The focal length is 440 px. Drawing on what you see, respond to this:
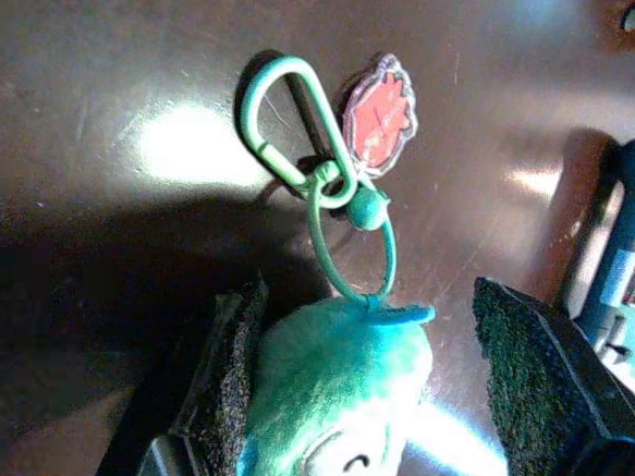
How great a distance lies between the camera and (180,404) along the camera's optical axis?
67mm

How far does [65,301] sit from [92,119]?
0.03 m

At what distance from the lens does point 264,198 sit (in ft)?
0.34

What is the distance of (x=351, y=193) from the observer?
113 mm

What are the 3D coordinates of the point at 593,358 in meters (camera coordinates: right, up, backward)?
(0.047, -0.021, -0.074)

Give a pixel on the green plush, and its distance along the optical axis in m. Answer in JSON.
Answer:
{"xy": [333, 404], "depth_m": 0.088}

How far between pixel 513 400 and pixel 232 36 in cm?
9.0

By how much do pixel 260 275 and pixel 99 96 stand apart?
0.175ft

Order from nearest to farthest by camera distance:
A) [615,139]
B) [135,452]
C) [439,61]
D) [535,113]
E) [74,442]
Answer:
[135,452] → [74,442] → [439,61] → [535,113] → [615,139]

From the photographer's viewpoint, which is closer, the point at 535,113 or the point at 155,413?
the point at 155,413

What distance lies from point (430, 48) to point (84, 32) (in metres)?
0.09

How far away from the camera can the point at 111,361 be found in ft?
0.29

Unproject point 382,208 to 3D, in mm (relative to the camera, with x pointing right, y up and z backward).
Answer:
(17, 8, -115)

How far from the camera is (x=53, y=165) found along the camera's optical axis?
0.238ft

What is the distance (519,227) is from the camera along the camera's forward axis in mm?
222

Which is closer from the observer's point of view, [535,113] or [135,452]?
[135,452]

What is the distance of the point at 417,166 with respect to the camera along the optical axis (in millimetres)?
140

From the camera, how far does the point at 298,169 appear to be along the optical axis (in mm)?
109
